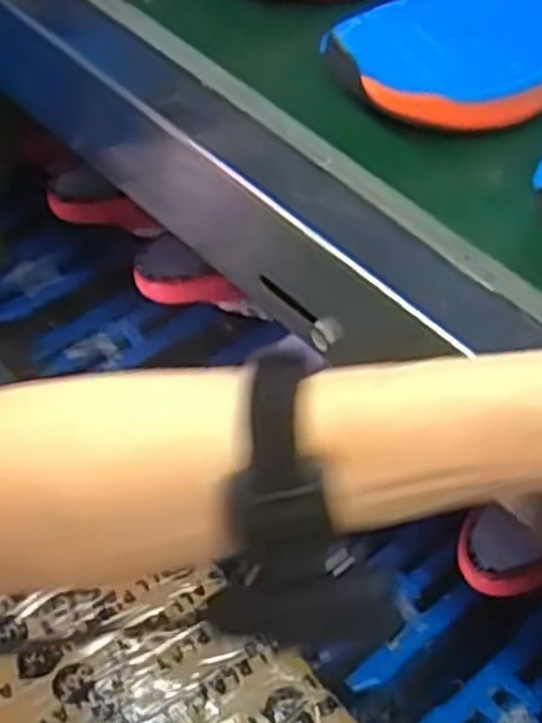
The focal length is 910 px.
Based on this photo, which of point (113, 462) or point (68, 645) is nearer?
point (113, 462)

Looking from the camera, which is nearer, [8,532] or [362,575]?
[8,532]

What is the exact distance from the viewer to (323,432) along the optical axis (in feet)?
0.960

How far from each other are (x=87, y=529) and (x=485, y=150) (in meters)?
0.292

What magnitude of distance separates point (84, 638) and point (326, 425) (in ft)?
1.631

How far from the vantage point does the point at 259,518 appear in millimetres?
295

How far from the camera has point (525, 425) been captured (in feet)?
0.905

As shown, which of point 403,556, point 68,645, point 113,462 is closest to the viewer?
point 113,462

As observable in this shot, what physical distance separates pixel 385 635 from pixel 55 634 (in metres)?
0.269

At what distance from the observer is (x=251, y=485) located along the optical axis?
0.969 feet

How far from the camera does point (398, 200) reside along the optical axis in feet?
1.499

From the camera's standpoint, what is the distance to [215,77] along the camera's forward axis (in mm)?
534

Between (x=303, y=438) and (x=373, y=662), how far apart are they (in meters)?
0.484

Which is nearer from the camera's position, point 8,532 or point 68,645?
point 8,532

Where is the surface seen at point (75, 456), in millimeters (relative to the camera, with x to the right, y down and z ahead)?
(-63, 32, 303)

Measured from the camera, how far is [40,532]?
307 millimetres

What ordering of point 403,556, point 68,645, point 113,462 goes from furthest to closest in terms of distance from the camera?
point 403,556, point 68,645, point 113,462

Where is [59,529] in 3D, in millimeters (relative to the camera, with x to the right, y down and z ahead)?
(-71, 57, 307)

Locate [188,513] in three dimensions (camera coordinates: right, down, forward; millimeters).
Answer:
(-27, 51, 302)

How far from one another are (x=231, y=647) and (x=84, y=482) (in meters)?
0.438

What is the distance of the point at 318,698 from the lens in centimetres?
66.4

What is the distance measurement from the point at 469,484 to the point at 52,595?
0.532 metres

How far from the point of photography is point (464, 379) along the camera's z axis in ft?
0.934
